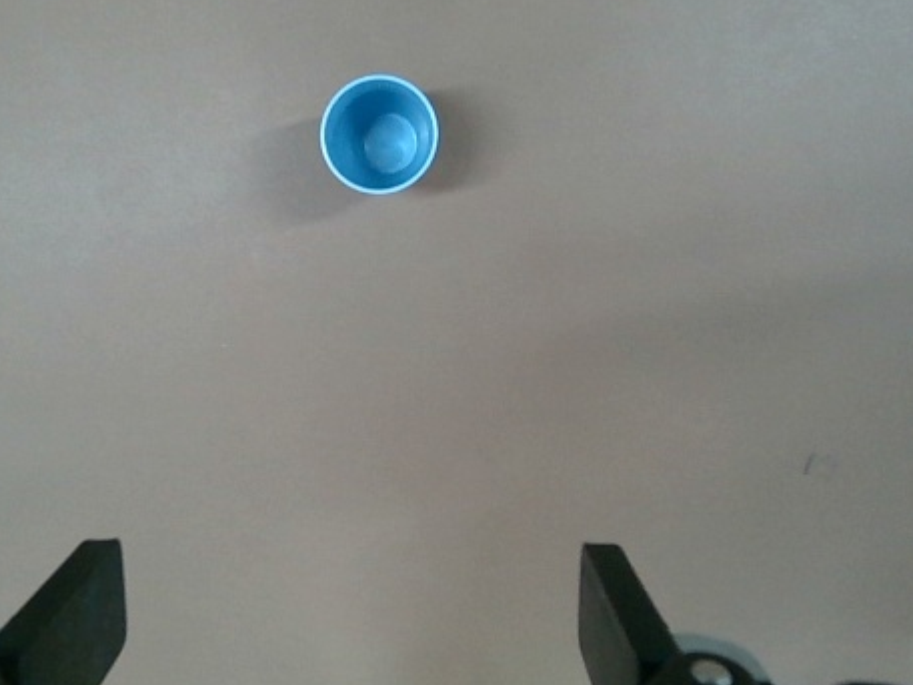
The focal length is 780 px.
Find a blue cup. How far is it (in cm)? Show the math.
Location: (379, 133)
Edges: (321, 134), (437, 134)
Apparent span = 437 - 321 = 116 px
Real span ~ 8.1 cm
Depth = focal length * real span / apparent span = 780 * 8.1 / 116 = 54.5 cm
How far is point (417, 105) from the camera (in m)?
0.55
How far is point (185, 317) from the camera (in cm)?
64.2
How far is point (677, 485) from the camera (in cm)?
65.5
